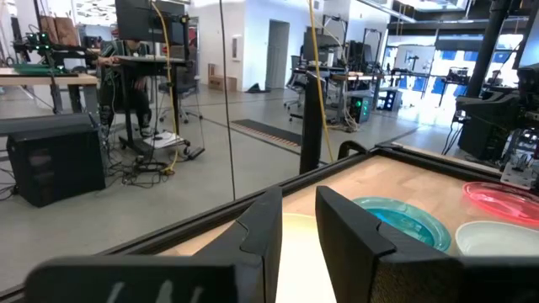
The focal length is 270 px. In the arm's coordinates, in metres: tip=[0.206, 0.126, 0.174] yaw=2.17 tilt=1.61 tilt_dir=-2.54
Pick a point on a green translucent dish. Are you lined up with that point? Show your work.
Green translucent dish: at (401, 215)
Going straight down, the gripper lands: below the picture
Gap right in the picture ≈ 0.223 m
Gap up in the picture ≈ 0.310 m
Picture right, in the arm's axes = (cos(yaw), sin(yaw)) = (cos(2.17), sin(2.17)) = (-0.564, 0.826)
Picture up, in the arm's axes = (-sin(yaw), cos(yaw)) = (-0.826, -0.564)
Move = gap right × picture right + gap up × picture up = 0.223 × (-0.564, 0.826) + 0.310 × (-0.826, -0.564) = (-0.382, 0.009) m
Goal = tip + move = (0.206, 0.126) + (-0.382, 0.009) = (-0.176, 0.135) m
Distance to move = √((-0.382)² + 0.009²) = 0.382 m
Lined up (within 0.02 m)? 0.382 ≥ 0.02, so no
